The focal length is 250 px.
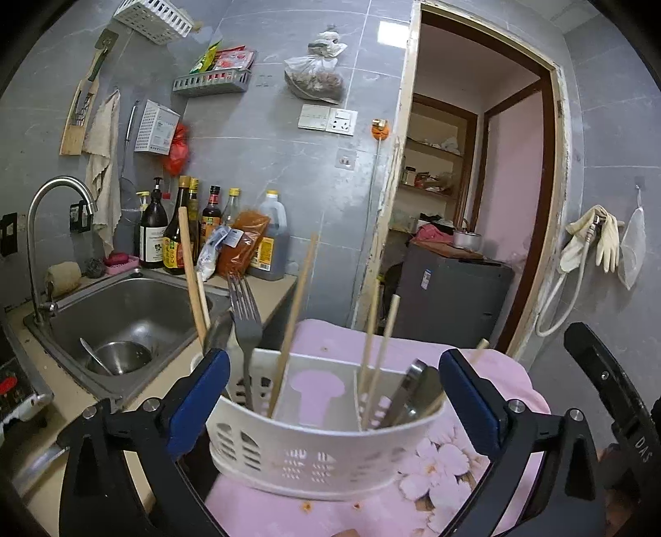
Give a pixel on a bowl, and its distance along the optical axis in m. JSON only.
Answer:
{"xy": [124, 355], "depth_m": 0.399}

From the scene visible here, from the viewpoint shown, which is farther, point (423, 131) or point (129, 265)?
point (423, 131)

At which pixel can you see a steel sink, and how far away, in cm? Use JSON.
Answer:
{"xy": [136, 306], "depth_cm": 51.7}

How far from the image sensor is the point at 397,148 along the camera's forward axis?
2.204 ft

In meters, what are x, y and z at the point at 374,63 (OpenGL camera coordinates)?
(0.135, 0.685, -0.582)

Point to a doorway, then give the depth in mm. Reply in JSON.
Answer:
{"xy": [475, 207], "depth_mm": 1660}

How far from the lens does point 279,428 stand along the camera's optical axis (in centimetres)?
12.9

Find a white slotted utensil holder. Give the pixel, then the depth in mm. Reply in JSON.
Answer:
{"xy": [322, 450], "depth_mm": 135}

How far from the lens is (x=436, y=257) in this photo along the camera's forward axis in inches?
44.82

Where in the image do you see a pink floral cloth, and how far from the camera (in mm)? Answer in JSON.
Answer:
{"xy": [438, 467], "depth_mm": 206}

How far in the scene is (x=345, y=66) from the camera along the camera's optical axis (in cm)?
59.1

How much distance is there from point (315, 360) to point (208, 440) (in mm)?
161

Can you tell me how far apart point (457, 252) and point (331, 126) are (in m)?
0.890

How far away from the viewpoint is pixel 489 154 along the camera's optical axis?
4.788ft

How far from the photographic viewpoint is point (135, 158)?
1.673 feet

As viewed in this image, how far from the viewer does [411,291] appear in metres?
1.367

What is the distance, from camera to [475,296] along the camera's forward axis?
45.02 inches

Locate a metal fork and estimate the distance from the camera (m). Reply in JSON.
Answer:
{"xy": [246, 322], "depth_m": 0.184}

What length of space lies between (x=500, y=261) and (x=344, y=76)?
4.109 feet

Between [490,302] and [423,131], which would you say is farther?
[423,131]

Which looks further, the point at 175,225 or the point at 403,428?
the point at 175,225

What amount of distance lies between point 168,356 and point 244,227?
432mm

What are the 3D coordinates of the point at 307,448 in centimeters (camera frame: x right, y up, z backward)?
(-1.5, -10.8, -13.5)
